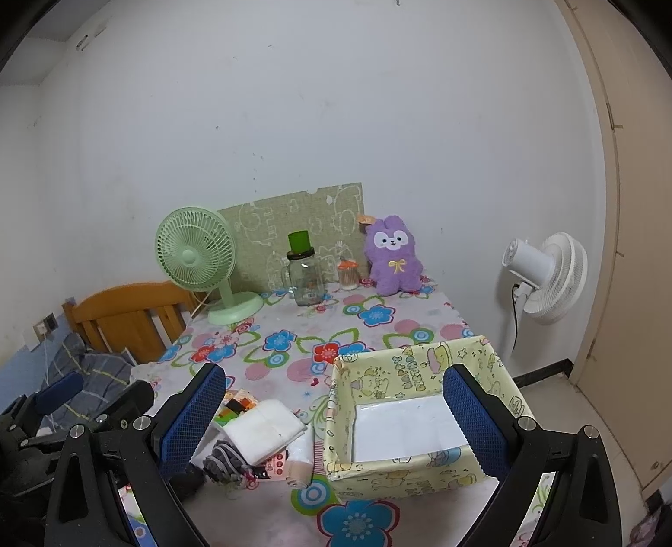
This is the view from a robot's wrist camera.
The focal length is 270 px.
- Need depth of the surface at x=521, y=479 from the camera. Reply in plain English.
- About 3.9 cm.
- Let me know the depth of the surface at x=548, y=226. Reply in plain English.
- The camera is 72.8 cm from the surface at x=548, y=226.
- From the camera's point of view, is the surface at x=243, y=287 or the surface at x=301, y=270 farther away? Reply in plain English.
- The surface at x=243, y=287 lies farther out.
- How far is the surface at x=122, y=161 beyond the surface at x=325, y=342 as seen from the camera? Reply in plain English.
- Something like 14.0 cm.
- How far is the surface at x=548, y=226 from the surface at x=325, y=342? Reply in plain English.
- Looks like 87.5 cm.
